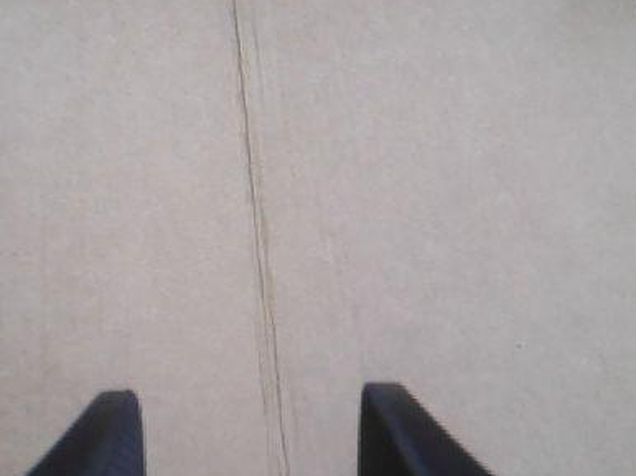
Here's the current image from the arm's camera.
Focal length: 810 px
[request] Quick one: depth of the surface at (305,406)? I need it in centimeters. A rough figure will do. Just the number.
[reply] 26
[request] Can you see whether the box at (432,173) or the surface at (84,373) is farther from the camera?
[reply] box at (432,173)
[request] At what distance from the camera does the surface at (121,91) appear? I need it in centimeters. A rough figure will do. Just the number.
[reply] 28
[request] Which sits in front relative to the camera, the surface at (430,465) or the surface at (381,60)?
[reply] surface at (430,465)
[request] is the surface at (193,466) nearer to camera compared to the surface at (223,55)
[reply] Yes.
